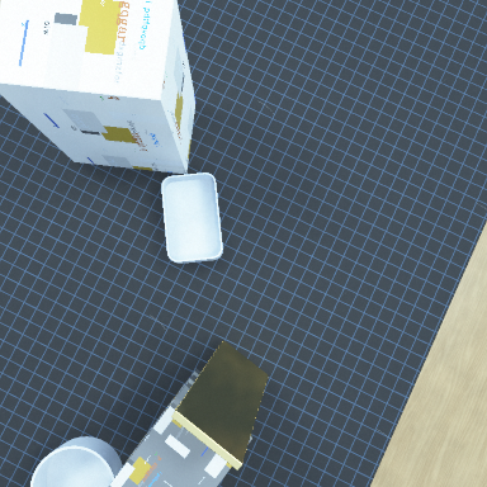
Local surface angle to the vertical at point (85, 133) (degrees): 0
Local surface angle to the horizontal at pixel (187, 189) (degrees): 0
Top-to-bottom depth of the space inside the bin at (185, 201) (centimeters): 2.1
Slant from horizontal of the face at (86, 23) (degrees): 0
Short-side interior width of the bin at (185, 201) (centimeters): 5.5
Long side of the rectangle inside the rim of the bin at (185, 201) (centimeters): 9.0
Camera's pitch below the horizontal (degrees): 83
